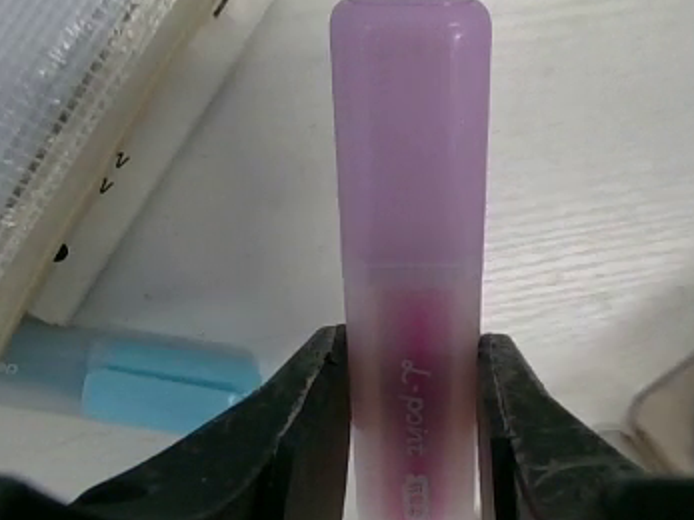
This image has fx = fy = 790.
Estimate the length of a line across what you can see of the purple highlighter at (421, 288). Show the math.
Real size ≈ 2.4 cm
Opposite edges: (345, 288), (481, 288)
Size in pixels = 481 − 345 = 136 px
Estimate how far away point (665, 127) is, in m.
0.231
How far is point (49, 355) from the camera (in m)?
0.208
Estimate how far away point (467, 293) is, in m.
0.136
